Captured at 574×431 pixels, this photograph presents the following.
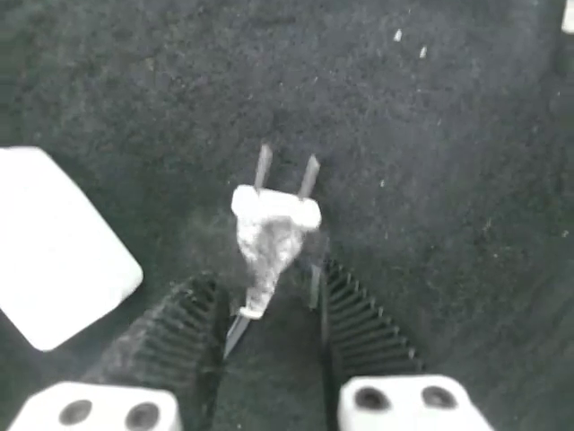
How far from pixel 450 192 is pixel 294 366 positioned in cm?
7.6

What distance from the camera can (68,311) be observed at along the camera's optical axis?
0.360 ft

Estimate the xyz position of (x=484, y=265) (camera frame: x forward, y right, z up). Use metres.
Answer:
(0.131, 0.065, -0.018)

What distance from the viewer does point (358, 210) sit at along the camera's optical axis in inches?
4.94

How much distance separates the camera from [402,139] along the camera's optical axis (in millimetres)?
120

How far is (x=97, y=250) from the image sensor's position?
0.381 ft

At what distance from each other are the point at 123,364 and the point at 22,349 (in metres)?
0.08

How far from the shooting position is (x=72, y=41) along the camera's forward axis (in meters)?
0.11

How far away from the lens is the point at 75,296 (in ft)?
0.36

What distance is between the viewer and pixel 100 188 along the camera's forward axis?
12.1 centimetres

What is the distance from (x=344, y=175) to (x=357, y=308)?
0.134ft

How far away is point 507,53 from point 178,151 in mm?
98

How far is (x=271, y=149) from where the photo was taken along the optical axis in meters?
0.12

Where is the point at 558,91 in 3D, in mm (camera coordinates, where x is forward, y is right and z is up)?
(118, 80, 34)

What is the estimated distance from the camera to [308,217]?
120 mm

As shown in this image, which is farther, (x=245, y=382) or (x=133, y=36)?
(x=245, y=382)

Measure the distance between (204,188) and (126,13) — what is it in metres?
0.05

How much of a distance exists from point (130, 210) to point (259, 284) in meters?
0.04

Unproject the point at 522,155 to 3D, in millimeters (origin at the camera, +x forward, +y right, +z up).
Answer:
(123, 72, 16)

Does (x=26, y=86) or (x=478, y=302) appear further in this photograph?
(x=478, y=302)

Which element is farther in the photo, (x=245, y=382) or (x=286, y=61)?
(x=245, y=382)
